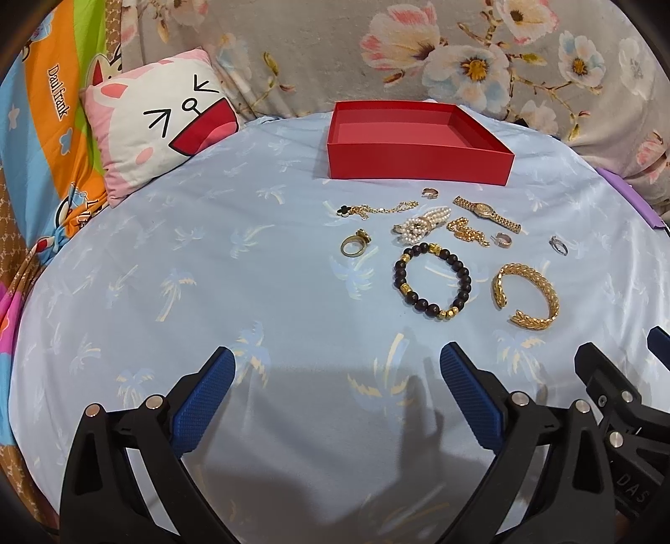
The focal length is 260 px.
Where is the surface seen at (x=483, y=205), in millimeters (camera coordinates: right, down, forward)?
(156, -70, 234)

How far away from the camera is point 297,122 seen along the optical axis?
1.594 ft

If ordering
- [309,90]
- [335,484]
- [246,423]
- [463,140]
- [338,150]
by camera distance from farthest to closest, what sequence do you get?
[309,90] → [463,140] → [338,150] → [246,423] → [335,484]

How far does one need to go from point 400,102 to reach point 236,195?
0.359 m

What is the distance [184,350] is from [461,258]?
21.7 centimetres

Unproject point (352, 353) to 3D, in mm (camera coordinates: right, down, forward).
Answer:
(10, 47, 142)

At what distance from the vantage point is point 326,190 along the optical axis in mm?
283

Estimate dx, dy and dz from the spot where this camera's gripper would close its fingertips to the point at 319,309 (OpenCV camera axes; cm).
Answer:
(-1.0, -1.0, 3.6)

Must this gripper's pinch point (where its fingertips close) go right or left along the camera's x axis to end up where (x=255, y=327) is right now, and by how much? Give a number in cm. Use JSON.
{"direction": "left", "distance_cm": 5.2}

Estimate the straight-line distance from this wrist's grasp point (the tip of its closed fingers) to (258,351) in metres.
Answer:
0.051

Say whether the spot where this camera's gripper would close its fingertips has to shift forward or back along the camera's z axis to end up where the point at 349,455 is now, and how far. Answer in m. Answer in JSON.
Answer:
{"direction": "back", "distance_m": 0.029}

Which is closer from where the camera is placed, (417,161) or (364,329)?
(364,329)

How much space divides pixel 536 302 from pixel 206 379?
8.38 inches

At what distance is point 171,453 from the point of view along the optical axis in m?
0.043

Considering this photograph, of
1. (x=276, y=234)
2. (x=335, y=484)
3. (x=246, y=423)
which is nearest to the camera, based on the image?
(x=335, y=484)

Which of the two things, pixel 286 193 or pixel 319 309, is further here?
pixel 286 193

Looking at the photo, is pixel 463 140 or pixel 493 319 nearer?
pixel 493 319

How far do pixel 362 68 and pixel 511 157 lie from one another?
41.5 cm

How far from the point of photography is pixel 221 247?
0.729ft

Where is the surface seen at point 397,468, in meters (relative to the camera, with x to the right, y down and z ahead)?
(0.029, 0.094, 0.094)

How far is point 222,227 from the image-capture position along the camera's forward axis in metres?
0.247

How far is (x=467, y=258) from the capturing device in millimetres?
190

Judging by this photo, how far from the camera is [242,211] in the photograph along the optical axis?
26.6 centimetres

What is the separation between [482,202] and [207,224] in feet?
1.015

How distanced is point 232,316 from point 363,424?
0.110 metres

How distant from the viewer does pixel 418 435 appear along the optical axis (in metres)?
0.104

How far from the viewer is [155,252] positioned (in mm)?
228
